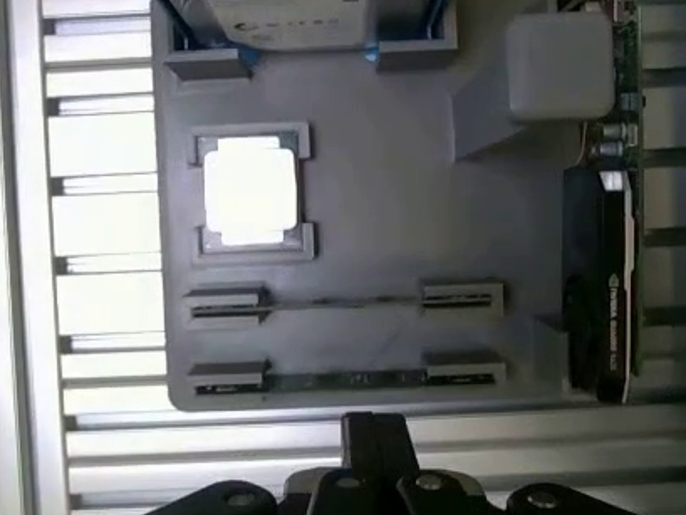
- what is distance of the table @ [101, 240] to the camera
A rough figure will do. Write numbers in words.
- three hundred twenty-six millimetres
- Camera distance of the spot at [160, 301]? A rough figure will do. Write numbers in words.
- three hundred twenty-seven millimetres
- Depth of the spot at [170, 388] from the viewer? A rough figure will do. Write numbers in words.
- three hundred twenty-five millimetres
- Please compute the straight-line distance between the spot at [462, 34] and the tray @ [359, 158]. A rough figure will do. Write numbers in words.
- seventy-seven millimetres
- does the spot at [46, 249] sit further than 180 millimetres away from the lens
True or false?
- true
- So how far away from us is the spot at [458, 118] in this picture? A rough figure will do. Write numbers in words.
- two hundred ninety-nine millimetres
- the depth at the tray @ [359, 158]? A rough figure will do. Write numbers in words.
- three hundred seventeen millimetres
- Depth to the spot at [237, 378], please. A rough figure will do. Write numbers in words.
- three hundred one millimetres
